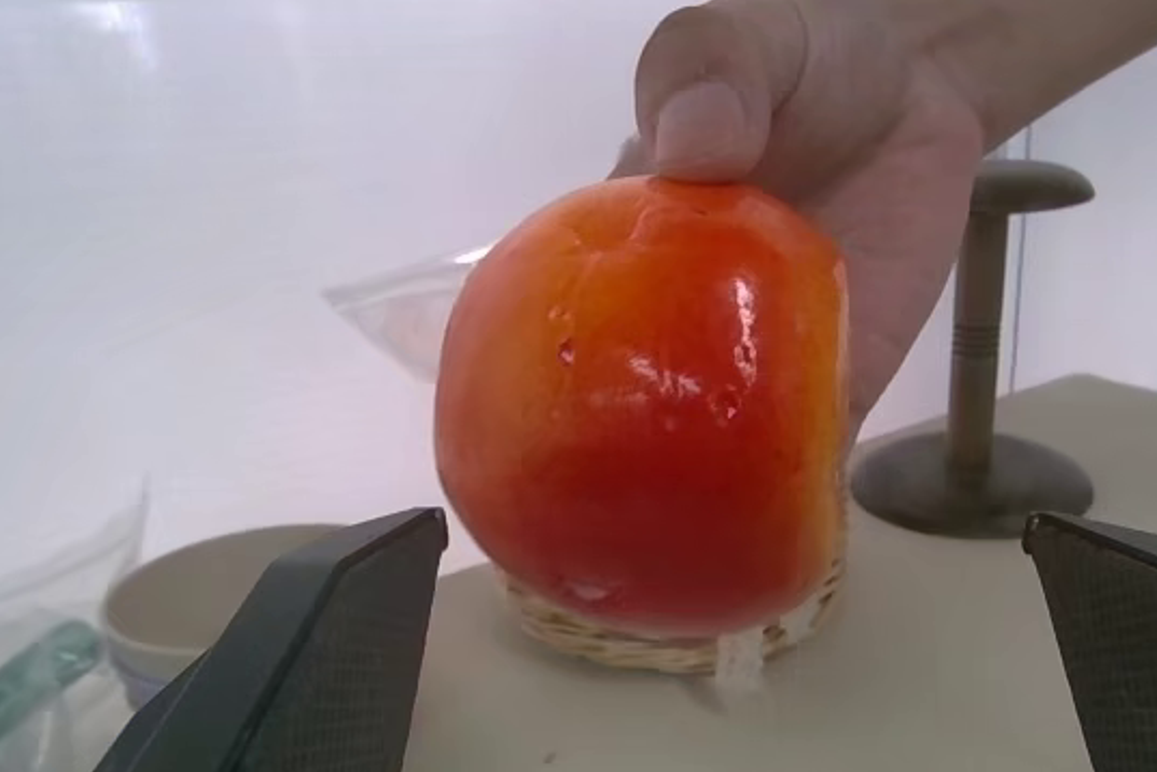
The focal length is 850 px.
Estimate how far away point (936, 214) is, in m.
0.193
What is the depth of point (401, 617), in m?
0.091
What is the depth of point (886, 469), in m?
0.633
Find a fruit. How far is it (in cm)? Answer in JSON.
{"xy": [640, 404], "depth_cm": 10.0}
